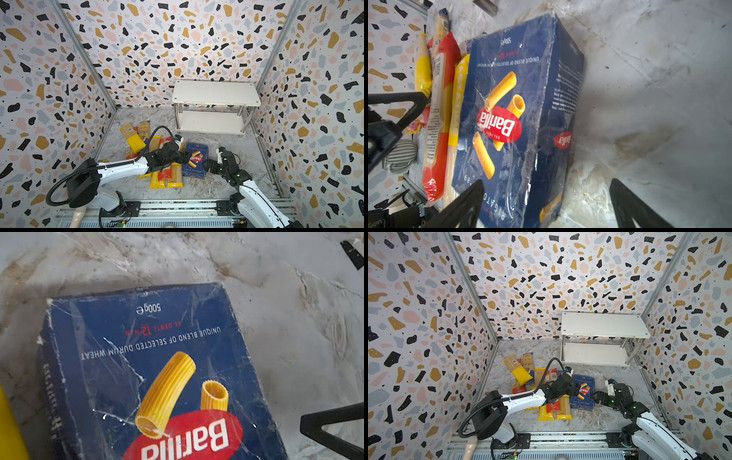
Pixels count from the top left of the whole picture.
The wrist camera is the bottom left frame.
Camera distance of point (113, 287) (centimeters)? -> about 25.3cm
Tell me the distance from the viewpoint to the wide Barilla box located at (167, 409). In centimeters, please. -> about 17.4cm
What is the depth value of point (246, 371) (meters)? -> about 0.213m
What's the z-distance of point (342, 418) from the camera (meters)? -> about 0.245m
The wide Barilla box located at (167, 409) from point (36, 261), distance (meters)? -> about 0.167m
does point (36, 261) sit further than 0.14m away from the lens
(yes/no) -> yes
